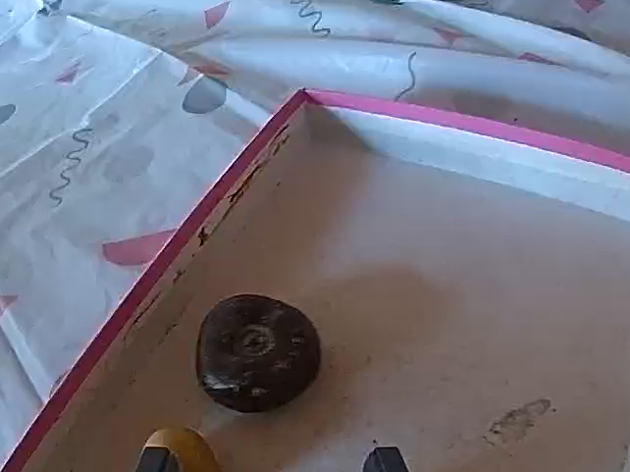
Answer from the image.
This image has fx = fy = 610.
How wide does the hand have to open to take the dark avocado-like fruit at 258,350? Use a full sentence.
The span of the dark avocado-like fruit at 258,350 from edge to edge is 1.7 inches.

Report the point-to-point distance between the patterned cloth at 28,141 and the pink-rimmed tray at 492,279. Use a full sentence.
As the crow flies, the patterned cloth at 28,141 to the pink-rimmed tray at 492,279 is 12.2 inches.

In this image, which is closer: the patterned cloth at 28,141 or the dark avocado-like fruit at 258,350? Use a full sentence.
Out of the patterned cloth at 28,141 and the dark avocado-like fruit at 258,350, closest to the camera is the dark avocado-like fruit.

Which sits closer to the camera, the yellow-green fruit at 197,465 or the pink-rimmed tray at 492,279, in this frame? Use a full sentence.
Between the yellow-green fruit at 197,465 and the pink-rimmed tray at 492,279, the lens is nearest to the yellow-green fruit.

